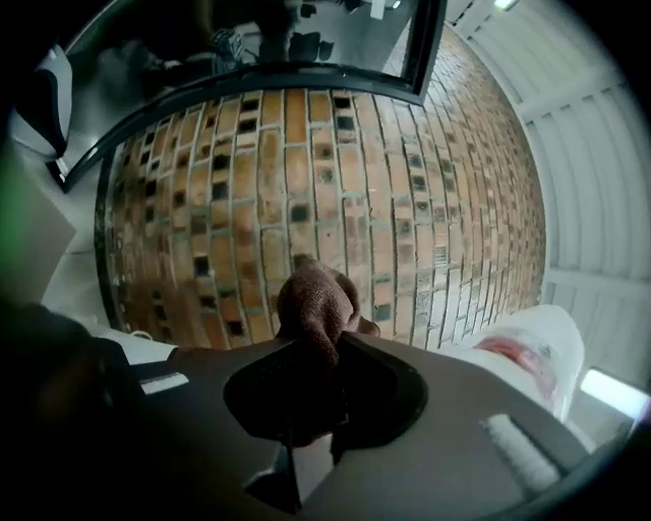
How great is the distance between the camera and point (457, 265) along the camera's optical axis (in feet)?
1.22

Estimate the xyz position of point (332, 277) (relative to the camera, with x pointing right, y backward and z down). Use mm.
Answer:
(3, -118, 17)

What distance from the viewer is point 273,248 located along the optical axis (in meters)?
0.31

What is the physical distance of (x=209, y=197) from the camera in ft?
0.93

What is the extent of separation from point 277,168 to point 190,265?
0.30 m

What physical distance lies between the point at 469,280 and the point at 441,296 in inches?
5.15

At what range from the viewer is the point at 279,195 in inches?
11.94

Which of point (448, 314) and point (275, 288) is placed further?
point (448, 314)

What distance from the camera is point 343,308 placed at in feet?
0.35

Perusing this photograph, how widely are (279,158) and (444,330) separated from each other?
65.7cm

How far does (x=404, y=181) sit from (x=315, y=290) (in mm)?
366

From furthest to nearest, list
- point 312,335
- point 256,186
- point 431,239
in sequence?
point 431,239 > point 256,186 > point 312,335

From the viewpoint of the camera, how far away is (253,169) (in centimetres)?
29.2

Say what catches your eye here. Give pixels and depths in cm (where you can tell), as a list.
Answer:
- cloth (315, 304): 9.8 cm
- bottle (528, 356)

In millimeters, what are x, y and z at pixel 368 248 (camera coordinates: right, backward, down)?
(90, -335, -16)

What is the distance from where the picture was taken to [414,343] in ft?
1.23

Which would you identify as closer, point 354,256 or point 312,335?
point 312,335

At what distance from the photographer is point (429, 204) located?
1.136 ft
